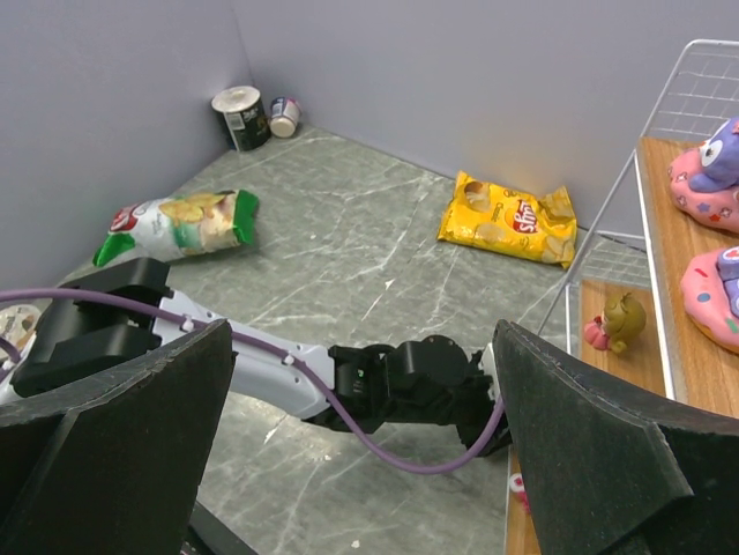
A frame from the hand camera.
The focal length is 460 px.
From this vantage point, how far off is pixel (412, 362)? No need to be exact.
432 millimetres

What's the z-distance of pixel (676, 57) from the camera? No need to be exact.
573 millimetres

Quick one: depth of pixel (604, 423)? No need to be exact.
76 millimetres

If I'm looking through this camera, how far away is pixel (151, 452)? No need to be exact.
97 millimetres

